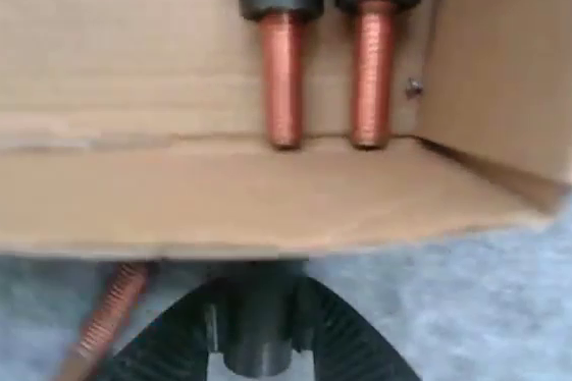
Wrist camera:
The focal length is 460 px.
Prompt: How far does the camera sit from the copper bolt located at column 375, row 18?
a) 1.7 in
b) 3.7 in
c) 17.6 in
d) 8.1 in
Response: b) 3.7 in

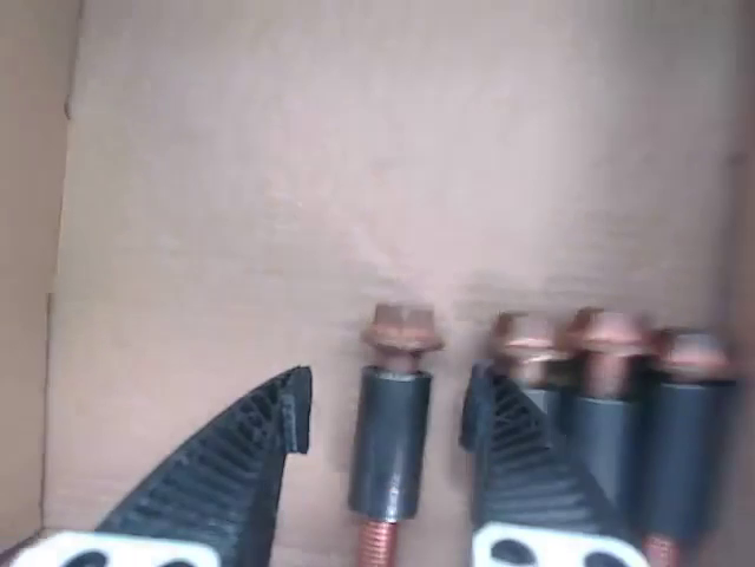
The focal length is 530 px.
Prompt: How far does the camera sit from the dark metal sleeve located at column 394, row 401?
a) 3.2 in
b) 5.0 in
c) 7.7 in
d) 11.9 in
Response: b) 5.0 in

